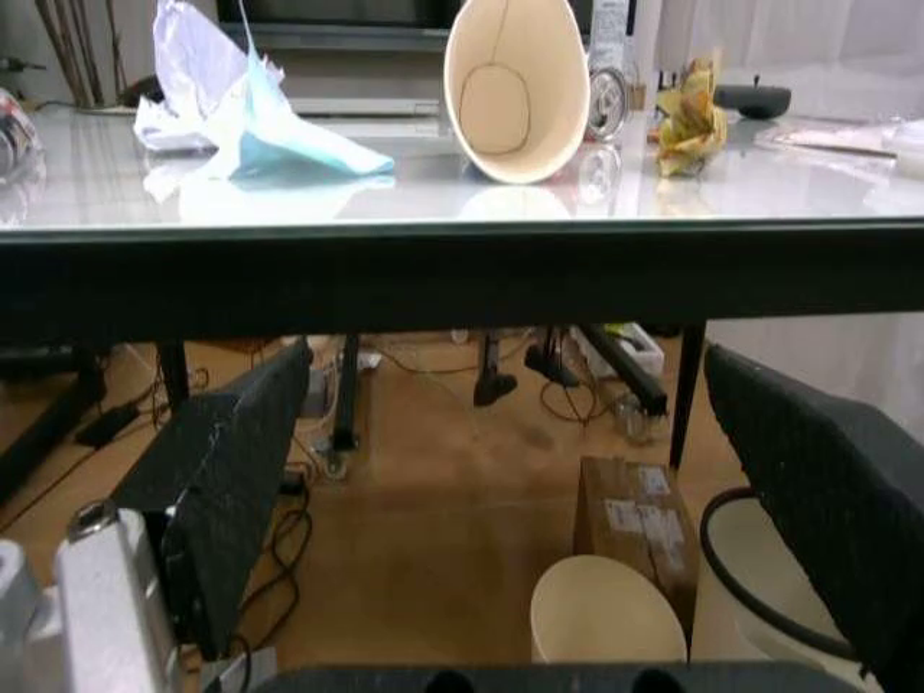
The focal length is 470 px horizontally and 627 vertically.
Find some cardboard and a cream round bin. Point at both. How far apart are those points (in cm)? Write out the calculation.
Cardboard: pixel (633, 520), depth ~ 93.2 cm
Cream round bin: pixel (595, 612), depth ~ 80.5 cm
Gap in the image plane ~ 14.0 cm
Depth gap = 93.2 - 80.5 = 12.7 cm
Total distance = sqrt(gap in the image plane**2 + depth gap**2) = sqrt(14.0**2 + 12.7**2) = 18.9 cm
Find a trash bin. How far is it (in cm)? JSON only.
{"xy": [761, 609], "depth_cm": 49.7}
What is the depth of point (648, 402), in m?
1.439
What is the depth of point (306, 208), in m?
0.233
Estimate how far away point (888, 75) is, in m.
1.259
